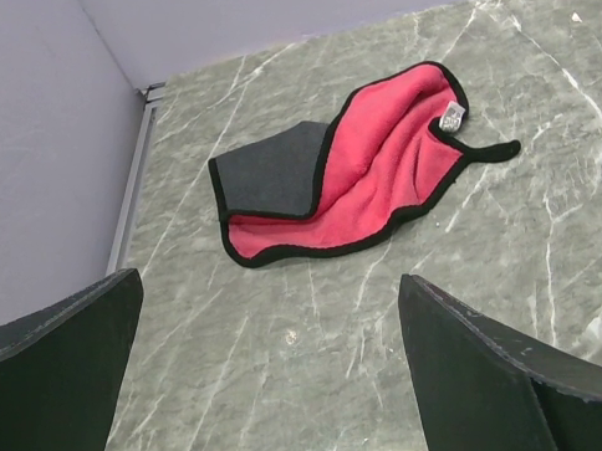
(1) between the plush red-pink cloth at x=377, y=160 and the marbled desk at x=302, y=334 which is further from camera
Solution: I think the plush red-pink cloth.
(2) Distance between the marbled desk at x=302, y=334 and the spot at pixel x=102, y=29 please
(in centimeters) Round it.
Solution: I get 49 cm.
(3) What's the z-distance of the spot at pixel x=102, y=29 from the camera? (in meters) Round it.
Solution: Around 0.63 m.
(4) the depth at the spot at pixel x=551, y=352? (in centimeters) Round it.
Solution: Looks like 9 cm.
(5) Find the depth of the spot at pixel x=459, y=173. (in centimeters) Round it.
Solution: Somewhere near 45 cm.
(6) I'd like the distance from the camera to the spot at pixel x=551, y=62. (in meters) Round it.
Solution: 0.50 m or so.
